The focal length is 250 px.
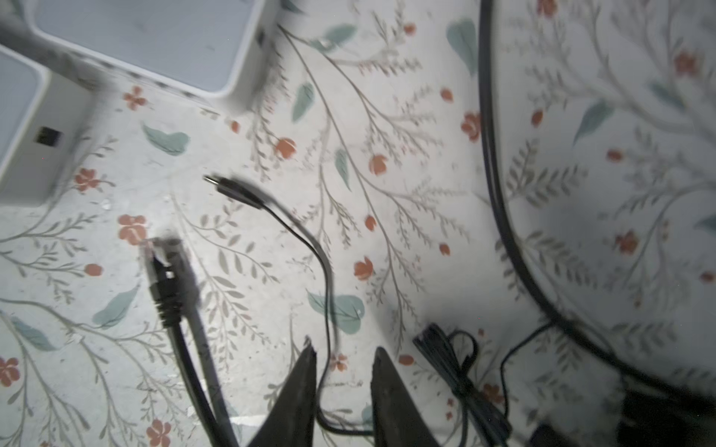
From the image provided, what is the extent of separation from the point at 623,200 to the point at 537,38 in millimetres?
102

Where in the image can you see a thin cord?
(326, 271)

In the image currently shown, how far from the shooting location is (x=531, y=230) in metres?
0.144

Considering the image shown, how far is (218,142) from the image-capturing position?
0.142 m

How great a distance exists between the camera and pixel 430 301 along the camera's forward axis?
0.141m

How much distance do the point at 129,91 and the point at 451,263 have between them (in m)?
0.203

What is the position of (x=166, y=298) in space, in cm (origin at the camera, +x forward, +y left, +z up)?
(12.6, 8.9, -3.8)

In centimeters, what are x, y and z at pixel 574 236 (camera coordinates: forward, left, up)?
(14.4, -13.2, -1.0)

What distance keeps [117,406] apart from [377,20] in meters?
0.247

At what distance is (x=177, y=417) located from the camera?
0.446 ft

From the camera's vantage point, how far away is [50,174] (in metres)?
0.135

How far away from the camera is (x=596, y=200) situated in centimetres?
14.5

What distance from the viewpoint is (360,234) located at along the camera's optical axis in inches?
5.57

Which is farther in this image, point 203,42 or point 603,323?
point 603,323

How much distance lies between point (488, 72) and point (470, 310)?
0.122 m

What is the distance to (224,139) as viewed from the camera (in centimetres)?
14.2

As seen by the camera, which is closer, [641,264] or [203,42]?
[203,42]

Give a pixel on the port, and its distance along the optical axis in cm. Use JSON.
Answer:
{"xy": [48, 135], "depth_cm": 12.7}
